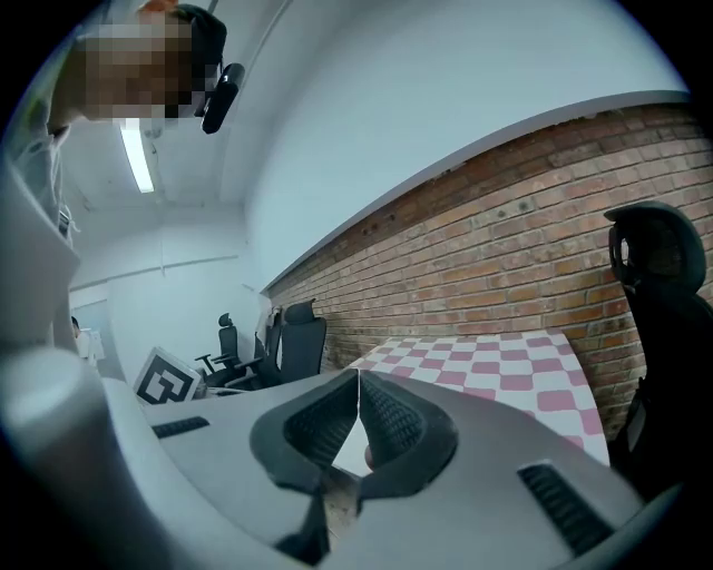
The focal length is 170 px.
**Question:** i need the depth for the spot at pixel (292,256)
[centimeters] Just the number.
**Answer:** 135.5

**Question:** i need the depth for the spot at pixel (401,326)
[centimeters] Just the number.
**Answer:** 87.3

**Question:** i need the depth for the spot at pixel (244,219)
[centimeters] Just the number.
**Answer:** 264.3

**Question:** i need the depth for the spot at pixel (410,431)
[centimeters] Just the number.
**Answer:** 5.9

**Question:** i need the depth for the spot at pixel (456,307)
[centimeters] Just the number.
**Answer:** 65.4

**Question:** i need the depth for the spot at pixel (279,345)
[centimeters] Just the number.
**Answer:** 154.2

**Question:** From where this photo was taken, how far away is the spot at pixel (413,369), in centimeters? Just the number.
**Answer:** 54.2

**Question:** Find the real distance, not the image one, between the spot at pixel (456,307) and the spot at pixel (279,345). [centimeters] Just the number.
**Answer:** 158.5

